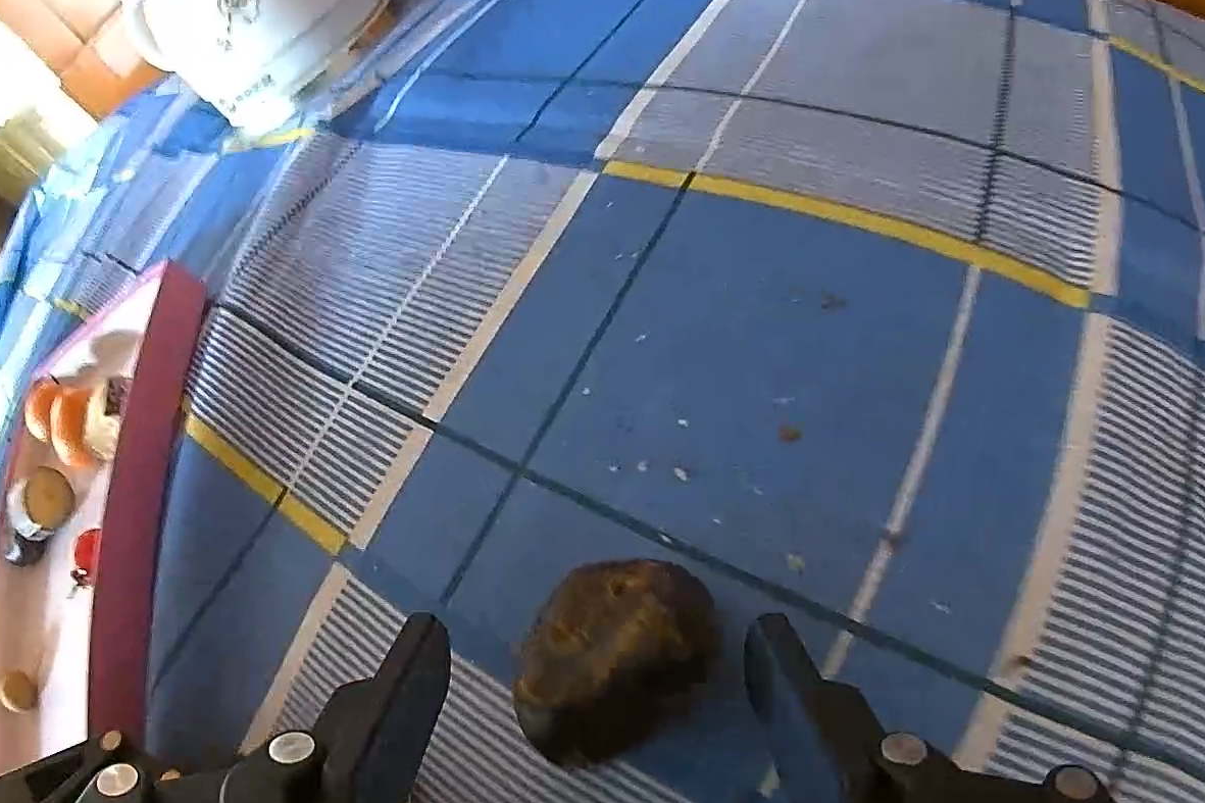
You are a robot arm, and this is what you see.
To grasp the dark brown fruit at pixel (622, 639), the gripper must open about 0.047 m.
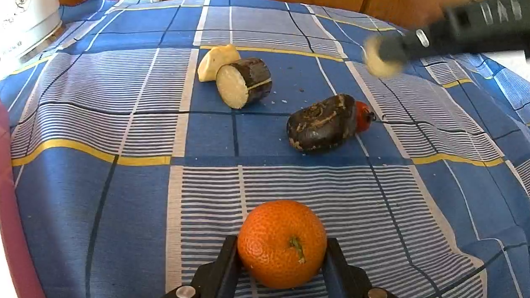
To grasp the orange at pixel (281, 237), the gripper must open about 0.037 m.
